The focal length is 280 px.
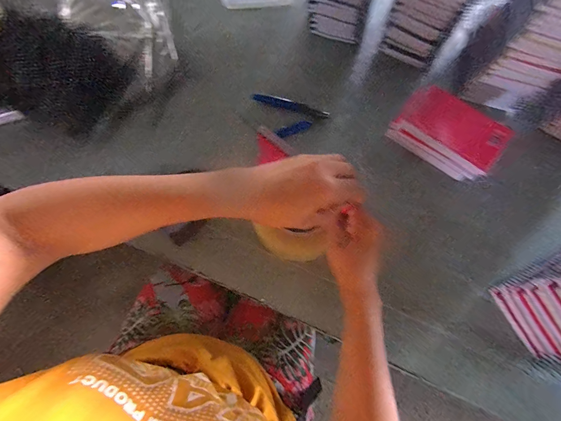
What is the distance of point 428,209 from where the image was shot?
42.4cm

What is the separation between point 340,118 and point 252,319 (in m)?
0.385

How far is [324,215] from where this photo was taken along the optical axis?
0.262m

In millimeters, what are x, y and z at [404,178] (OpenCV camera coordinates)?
(189, -49, 434)

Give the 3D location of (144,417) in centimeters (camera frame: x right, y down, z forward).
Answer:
(-10.0, 15.3, 20.9)

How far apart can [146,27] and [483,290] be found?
27.91 inches

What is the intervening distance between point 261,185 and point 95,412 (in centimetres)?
20.1

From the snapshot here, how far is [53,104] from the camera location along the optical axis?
45.7 cm

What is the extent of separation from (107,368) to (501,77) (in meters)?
0.600

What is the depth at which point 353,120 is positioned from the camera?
0.471 metres

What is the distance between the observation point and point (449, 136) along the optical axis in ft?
1.356

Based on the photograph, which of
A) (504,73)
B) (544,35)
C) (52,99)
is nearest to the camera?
(544,35)

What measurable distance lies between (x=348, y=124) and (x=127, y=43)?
418mm

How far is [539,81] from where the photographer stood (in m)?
0.408

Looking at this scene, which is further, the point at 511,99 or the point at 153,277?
the point at 153,277

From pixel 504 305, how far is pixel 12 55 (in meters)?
0.783

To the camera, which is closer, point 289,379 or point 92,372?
point 92,372

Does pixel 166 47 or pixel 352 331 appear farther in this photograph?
pixel 166 47

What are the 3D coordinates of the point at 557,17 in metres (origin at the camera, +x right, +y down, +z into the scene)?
(0.329, -0.229, 0.337)

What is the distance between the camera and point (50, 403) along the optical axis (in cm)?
18.8

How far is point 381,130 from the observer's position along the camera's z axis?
45.3 cm

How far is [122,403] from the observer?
8.17 inches

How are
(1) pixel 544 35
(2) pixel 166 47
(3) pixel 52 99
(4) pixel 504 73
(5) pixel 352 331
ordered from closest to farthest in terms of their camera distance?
(5) pixel 352 331
(1) pixel 544 35
(4) pixel 504 73
(3) pixel 52 99
(2) pixel 166 47
